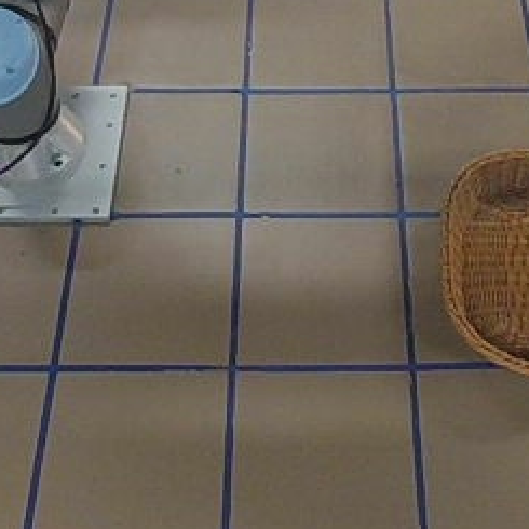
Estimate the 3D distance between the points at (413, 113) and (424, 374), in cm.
44.1
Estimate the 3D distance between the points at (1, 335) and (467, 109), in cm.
77.8
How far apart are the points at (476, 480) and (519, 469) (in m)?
0.057
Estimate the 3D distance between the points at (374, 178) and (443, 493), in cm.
47.9
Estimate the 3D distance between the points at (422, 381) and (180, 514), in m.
0.350
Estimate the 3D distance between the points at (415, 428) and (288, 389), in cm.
17.3
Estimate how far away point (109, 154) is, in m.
1.224
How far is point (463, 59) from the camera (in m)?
1.333
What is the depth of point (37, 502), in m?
0.979
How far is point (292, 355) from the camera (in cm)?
107.1
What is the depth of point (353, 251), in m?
1.152
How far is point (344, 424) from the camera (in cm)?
102.6
